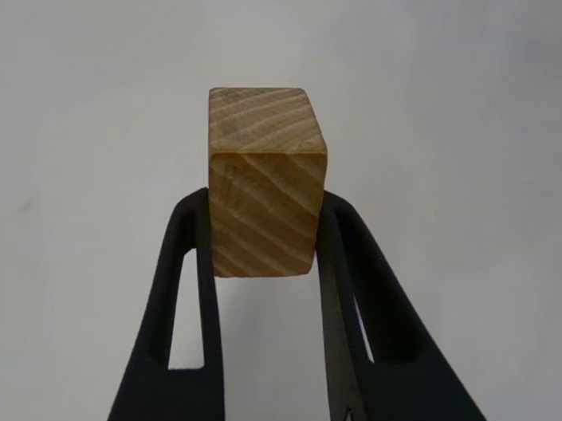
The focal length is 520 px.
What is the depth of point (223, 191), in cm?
11.6
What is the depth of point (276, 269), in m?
0.126
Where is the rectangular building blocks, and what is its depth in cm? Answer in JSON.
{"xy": [268, 182], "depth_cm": 11.4}
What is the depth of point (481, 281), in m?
0.270
